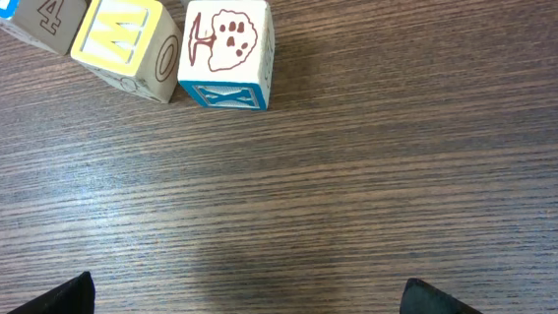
[request] From the wrist camera, does the cube located at (127, 42) show up left or right of the gripper?
[reply] left
[request] I need the approach-axis distance from the fingertips to the cube located at (127, 42). Measure in inches.
[reply] 2.3 in
